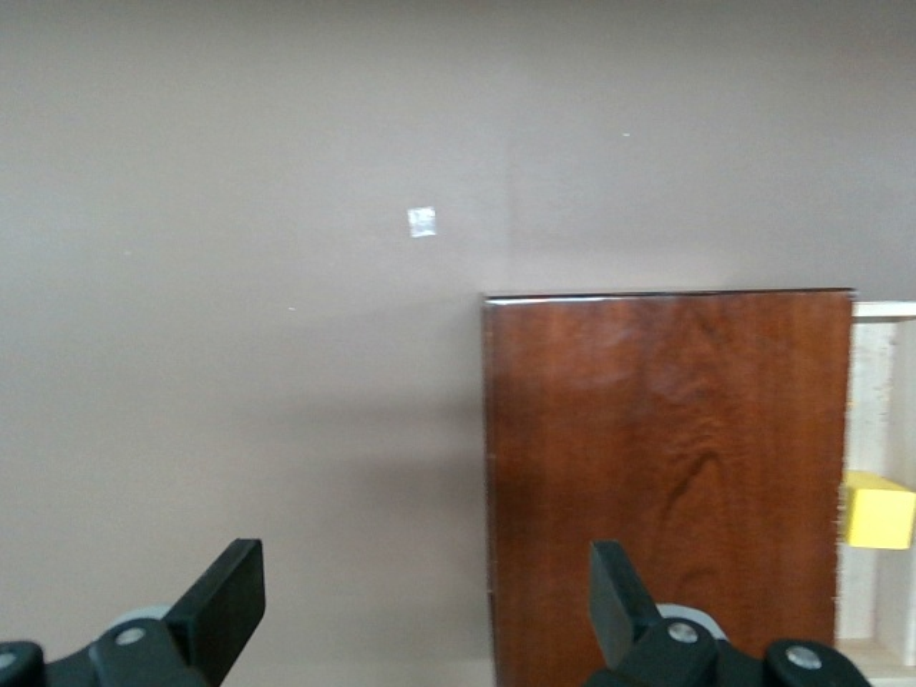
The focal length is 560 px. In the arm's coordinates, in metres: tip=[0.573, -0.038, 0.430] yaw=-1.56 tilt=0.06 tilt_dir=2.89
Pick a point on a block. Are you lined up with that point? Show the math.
Block: at (878, 513)
Spot straight below the gripper: (458, 350)
Error right in the image ≈ 0.339 m
Error up in the image ≈ -0.116 m
Image right, in the arm's axes = (cos(yaw), sin(yaw)) = (cos(-1.56), sin(-1.56)) = (0.011, -1.000)
Image up, in the arm's axes = (-sin(yaw), cos(yaw)) = (1.000, 0.011)
Move = error right × image right + error up × image up = 0.339 × (0.011, -1.000) + (-0.116) × (1.000, 0.011) = (-0.112, -0.340) m
Target = tip + move = (0.573, -0.038) + (-0.112, -0.340) = (0.461, -0.378) m
Distance to move = √((-0.112)² + (-0.340)²) = 0.358 m
Lined up (within 0.02 m)? 0.358 ≥ 0.02, so no
